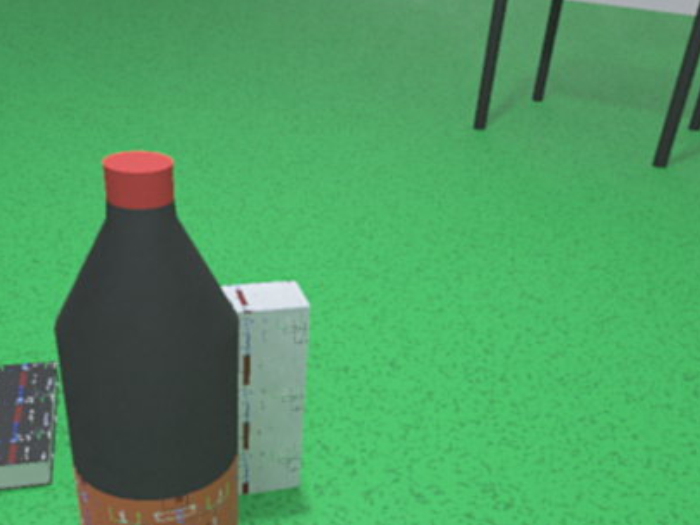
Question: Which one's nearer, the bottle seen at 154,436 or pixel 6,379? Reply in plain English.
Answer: The bottle seen at 154,436 is closest.

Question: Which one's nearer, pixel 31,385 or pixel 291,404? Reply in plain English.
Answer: Pixel 291,404 is closest.

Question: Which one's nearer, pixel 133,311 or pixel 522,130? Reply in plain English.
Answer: Pixel 133,311 is closest.

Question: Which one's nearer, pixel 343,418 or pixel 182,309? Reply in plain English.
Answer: Pixel 182,309 is closest.

